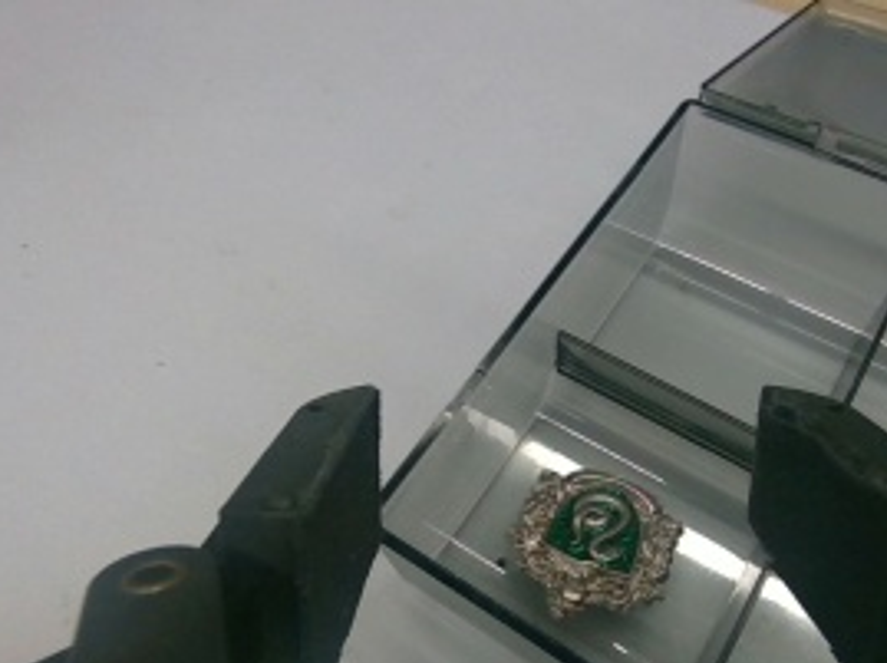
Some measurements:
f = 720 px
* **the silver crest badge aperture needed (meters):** 0.035
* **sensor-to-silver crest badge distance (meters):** 0.152
